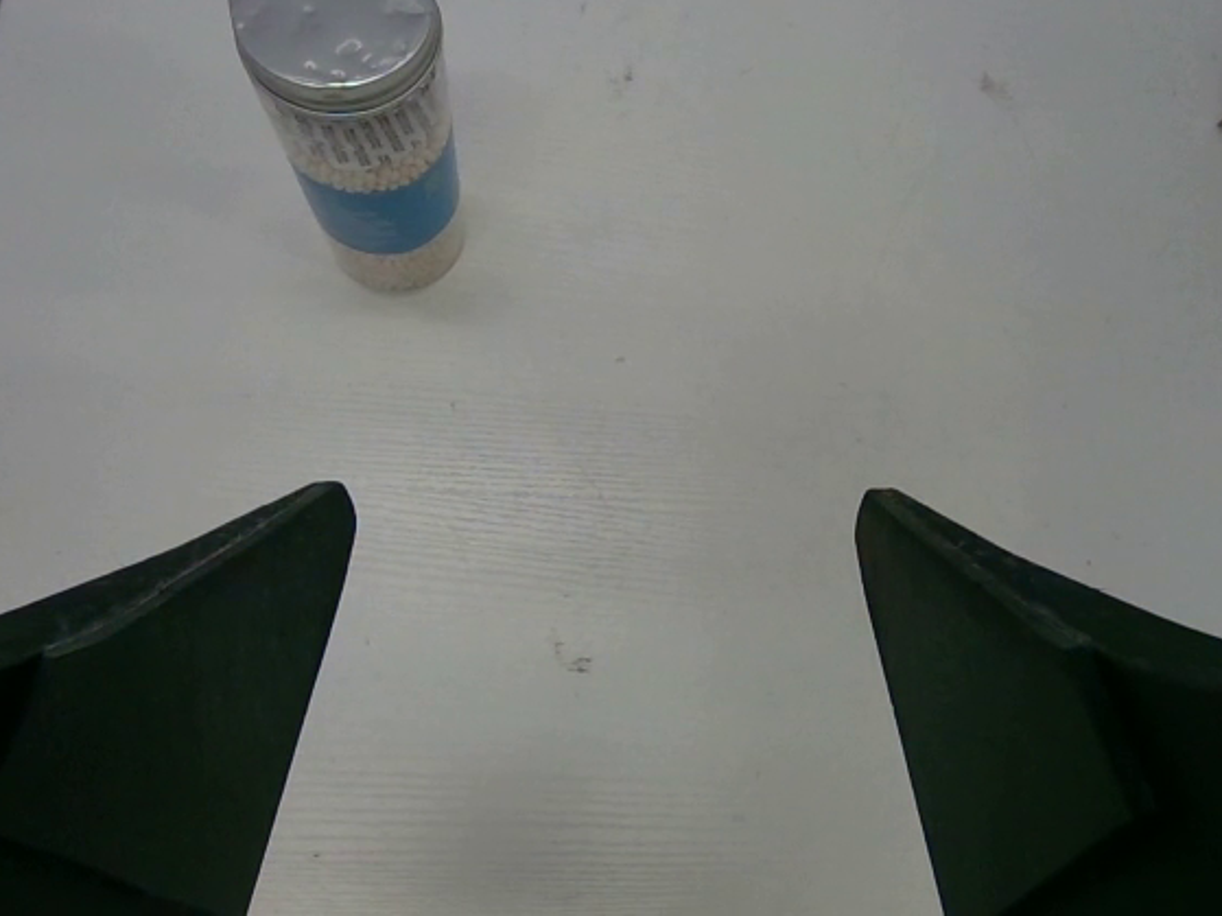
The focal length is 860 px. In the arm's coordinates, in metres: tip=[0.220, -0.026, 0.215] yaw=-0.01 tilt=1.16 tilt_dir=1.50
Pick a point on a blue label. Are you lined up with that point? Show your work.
Blue label: at (374, 221)
Spot straight below the gripper: (552, 582)
Gap right in the picture ~ -0.070 m
Gap up in the picture ~ 0.121 m
Picture right, in the arm's axes = (cos(yaw), sin(yaw)) = (cos(-0.01), sin(-0.01)) = (1.000, -0.010)
Picture up, in the arm's axes = (-sin(yaw), cos(yaw)) = (0.010, 1.000)
Move = gap right * picture right + gap up * picture up = -0.070 * (1.000, -0.010) + 0.121 * (0.010, 1.000) = (-0.069, 0.122) m
Goal = tip + move = (0.220, -0.026) + (-0.069, 0.122) = (0.151, 0.096) m
Distance to move = sqrt((-0.069)**2 + 0.122**2) = 0.140 m
Lined up (within 0.02 m)? 0.140 >= 0.02, so no
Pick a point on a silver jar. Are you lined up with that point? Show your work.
Silver jar: at (331, 3)
Spot straight below the gripper: (552, 582)
Gap right in the picture ~ -0.072 m
Gap up in the picture ~ 0.147 m
Picture right, in the arm's axes = (cos(yaw), sin(yaw)) = (cos(-0.01), sin(-0.01)) = (1.000, -0.010)
Picture up, in the arm's axes = (-sin(yaw), cos(yaw)) = (0.010, 1.000)
Move = gap right * picture right + gap up * picture up = -0.072 * (1.000, -0.010) + 0.147 * (0.010, 1.000) = (-0.071, 0.148) m
Goal = tip + move = (0.220, -0.026) + (-0.071, 0.148) = (0.149, 0.122) m
Distance to move = sqrt((-0.071)**2 + 0.148**2) = 0.164 m
Lined up (within 0.02 m)? 0.164 >= 0.02, so no
